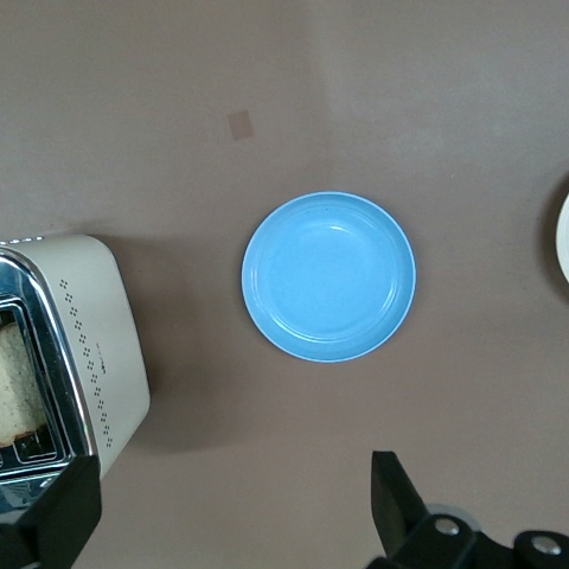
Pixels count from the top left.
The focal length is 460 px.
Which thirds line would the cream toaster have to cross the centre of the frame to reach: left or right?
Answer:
Right.
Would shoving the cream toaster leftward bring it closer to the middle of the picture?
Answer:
No.
